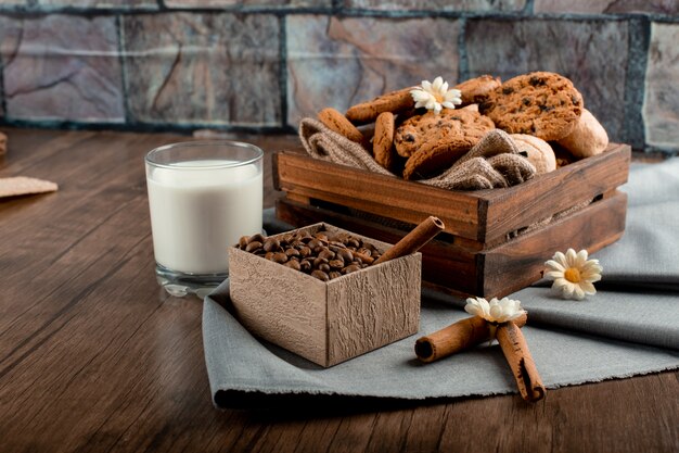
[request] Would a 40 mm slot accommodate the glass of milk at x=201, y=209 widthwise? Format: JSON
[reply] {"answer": false}
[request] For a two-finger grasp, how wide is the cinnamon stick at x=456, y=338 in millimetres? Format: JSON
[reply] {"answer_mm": 16}
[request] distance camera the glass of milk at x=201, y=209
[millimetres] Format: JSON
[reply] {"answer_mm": 841}
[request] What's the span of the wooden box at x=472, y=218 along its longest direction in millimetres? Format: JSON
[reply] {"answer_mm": 223}
